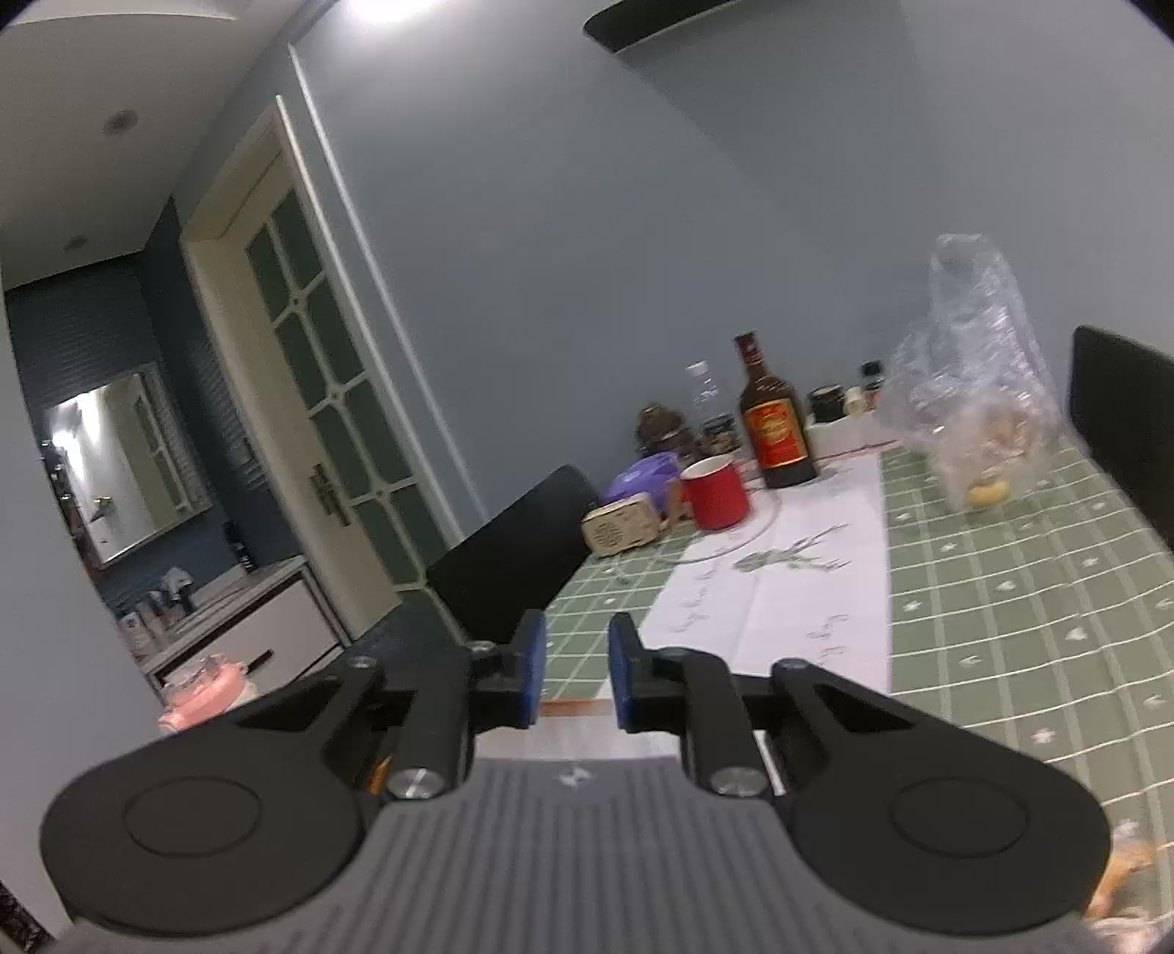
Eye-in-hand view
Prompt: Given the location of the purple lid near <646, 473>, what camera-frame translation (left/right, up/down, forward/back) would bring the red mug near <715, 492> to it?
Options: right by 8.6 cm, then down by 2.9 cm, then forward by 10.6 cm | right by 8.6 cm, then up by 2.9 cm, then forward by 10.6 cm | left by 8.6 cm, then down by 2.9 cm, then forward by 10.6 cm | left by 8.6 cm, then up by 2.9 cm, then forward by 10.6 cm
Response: left by 8.6 cm, then up by 2.9 cm, then forward by 10.6 cm

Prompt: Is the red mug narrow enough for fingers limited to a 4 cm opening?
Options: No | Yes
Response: No

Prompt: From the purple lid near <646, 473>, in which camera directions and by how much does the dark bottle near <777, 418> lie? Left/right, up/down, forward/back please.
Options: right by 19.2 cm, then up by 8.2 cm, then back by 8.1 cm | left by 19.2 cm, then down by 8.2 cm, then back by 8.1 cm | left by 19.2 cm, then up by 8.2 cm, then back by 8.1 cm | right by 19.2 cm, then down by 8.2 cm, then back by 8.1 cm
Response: right by 19.2 cm, then up by 8.2 cm, then back by 8.1 cm

